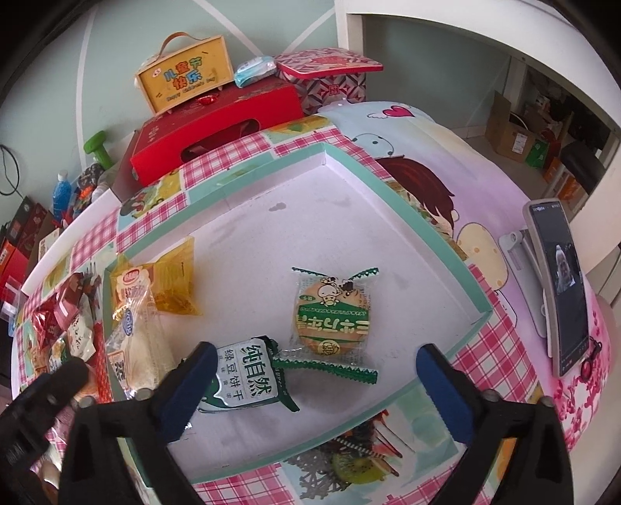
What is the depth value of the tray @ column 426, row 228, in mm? The camera is 168 millimeters from the tray @ column 426, row 228.
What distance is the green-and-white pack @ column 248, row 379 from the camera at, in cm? Approximately 13.3 centimeters.
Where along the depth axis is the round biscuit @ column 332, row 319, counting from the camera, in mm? 150 millimeters.
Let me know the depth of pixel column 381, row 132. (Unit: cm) Around 27.4 centimeters.
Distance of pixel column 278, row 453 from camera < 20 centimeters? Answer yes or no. Yes.
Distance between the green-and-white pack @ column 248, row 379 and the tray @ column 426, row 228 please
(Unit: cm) Around 16.5 centimeters, point to point.
